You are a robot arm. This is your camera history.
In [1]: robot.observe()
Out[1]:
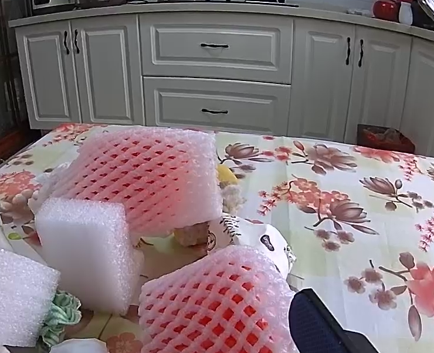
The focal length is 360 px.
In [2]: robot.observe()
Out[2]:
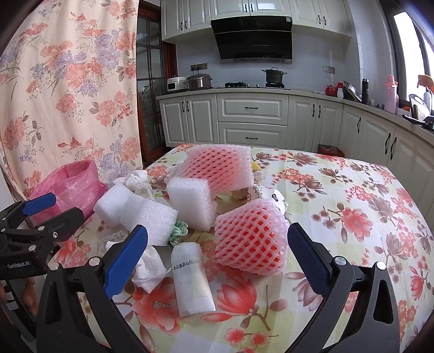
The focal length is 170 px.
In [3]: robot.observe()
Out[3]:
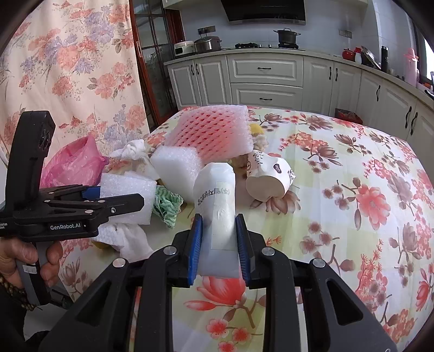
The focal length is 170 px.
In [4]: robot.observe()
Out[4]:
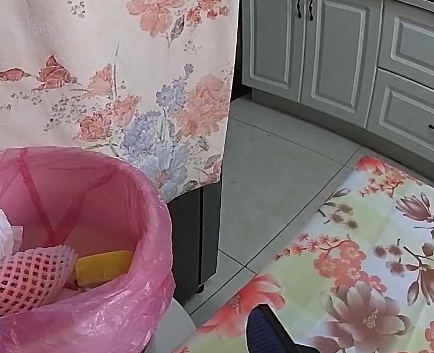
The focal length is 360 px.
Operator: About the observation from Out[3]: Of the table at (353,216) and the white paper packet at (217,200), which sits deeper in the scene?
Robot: the table
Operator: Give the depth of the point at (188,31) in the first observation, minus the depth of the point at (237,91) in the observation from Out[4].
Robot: -550mm
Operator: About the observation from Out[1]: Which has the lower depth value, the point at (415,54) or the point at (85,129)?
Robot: the point at (85,129)
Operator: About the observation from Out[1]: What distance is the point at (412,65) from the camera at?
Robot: about 1485mm
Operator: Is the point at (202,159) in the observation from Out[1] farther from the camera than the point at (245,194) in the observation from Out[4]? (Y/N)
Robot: N
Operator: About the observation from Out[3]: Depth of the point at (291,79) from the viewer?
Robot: about 1252mm
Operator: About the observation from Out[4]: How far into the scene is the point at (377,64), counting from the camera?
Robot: about 1509mm
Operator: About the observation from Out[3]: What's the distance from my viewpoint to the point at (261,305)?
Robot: about 126mm
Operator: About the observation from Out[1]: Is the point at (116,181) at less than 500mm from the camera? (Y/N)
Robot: Y
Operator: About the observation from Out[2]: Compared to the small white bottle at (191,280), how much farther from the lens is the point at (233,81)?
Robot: about 1774mm
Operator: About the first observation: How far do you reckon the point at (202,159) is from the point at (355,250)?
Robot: about 178mm
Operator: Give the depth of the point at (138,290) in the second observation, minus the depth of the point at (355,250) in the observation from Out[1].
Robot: -151mm
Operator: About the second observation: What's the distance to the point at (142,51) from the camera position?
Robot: about 1547mm
